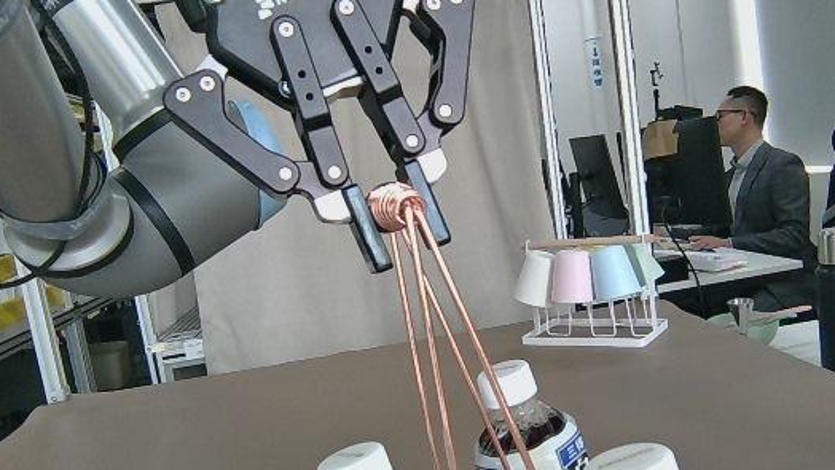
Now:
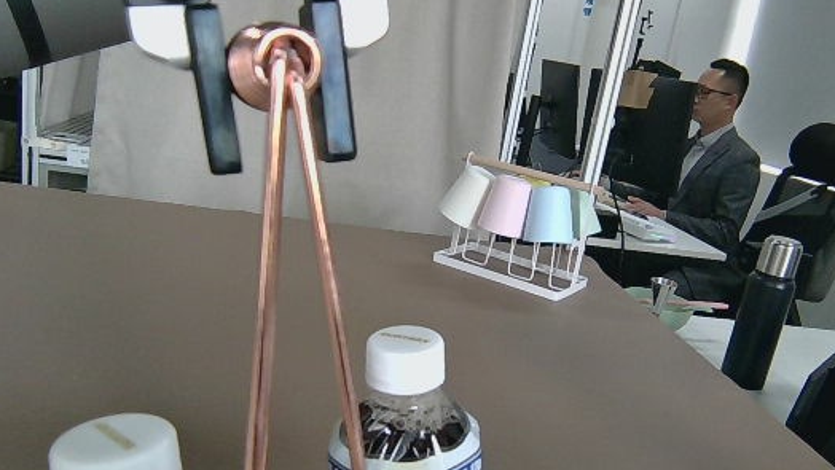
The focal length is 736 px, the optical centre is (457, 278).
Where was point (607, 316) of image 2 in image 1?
[694, 345]
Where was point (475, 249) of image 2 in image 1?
[558, 323]
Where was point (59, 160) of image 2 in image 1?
[179, 357]
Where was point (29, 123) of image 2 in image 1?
[148, 333]
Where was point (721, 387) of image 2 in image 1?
[820, 379]
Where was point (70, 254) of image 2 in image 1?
[220, 423]
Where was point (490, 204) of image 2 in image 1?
[557, 280]
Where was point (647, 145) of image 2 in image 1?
[690, 185]
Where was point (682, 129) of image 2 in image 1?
[718, 160]
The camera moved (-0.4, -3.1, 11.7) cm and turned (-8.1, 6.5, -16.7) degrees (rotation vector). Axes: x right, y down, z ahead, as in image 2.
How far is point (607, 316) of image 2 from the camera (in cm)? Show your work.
In image 1: (694, 345)
Lens distortion: small
Corrected for the turn = (694, 345) rotated by (8.1, -6.5, 16.7) degrees = (591, 293)
Parallax in y = 293 - 316 = -23 px
Pixels from centre = 293 - 278 = 15 px
Depth = (focal length * move down - pixels from centre * move ahead) / parallax = (736 * (-3.1) - 15 * 11.7) / (-23) = (-2281.6 - 175.5) / (-23) = -2457.1 / (-23) = 106.8 cm
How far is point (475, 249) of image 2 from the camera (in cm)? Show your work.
In image 1: (558, 323)
Lens distortion: small
Corrected for the turn = (558, 323) rotated by (8.1, -6.5, 16.7) degrees = (473, 235)
Parallax in y = 235 - 249 = -14 px
Pixels from centre = 235 - 278 = -43 px
Depth = (focal length * move down - pixels from centre * move ahead) / parallax = (736 * (-3.1) - (-43) * 11.7) / (-14) = (-2281.6 - (-503.1)) / (-14) = -1778.5 / (-14) = 127.0 cm
